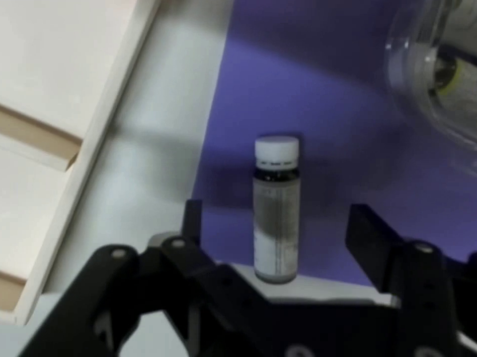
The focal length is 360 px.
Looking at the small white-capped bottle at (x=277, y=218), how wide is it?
Roughly 1.0 inches.
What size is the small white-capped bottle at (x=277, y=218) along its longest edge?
Roughly 3.3 inches.
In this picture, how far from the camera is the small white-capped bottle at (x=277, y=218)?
Roughly 7.7 inches.
